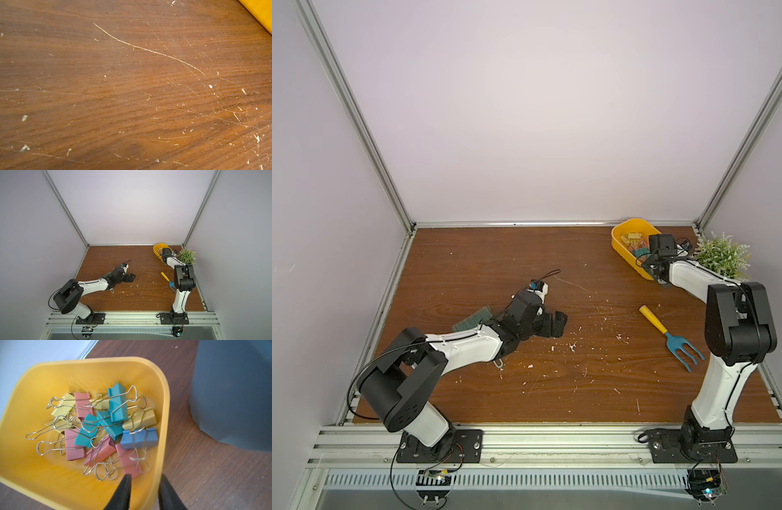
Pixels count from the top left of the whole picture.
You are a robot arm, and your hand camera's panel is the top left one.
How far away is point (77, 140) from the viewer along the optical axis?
0.507 feet

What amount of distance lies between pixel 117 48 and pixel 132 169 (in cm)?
12.6

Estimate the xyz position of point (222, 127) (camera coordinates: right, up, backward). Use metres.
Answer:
(0.106, -0.048, -0.192)

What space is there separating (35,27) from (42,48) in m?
0.024

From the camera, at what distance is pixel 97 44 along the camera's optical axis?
0.210 metres

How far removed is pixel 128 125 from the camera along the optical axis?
0.170m

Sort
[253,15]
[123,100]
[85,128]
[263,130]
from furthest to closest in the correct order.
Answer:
1. [253,15]
2. [263,130]
3. [123,100]
4. [85,128]

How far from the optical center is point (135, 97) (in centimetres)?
18.7

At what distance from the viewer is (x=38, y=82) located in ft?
0.574

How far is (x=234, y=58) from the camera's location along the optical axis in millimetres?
259

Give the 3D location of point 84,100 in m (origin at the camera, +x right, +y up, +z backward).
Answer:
(-0.047, -0.016, -0.174)

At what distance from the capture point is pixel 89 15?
0.744ft

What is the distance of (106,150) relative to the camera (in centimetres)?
15.4

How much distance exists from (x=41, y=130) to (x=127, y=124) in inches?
2.72

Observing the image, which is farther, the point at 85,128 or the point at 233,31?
the point at 233,31

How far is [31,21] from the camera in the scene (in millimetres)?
205

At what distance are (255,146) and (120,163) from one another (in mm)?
171

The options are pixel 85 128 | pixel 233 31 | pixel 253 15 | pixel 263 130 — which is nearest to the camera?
pixel 85 128

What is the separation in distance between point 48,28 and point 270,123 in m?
0.295

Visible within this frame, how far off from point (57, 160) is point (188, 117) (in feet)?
0.431

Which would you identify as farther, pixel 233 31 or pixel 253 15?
pixel 253 15

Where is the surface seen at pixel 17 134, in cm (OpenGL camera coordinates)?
(-9.0, -3.8, -15.0)

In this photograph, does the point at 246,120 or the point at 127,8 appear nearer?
the point at 246,120
